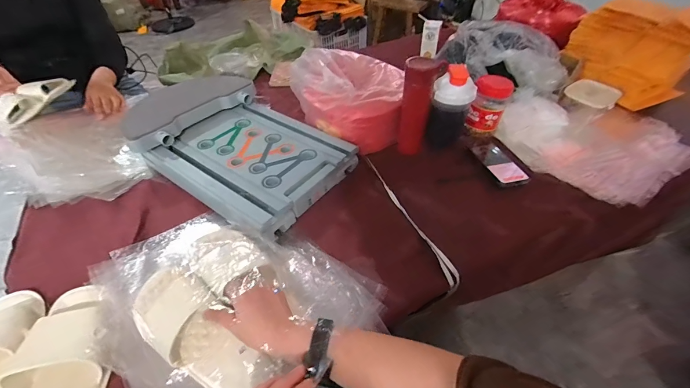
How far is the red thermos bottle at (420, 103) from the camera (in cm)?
72.5
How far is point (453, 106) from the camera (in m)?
0.694
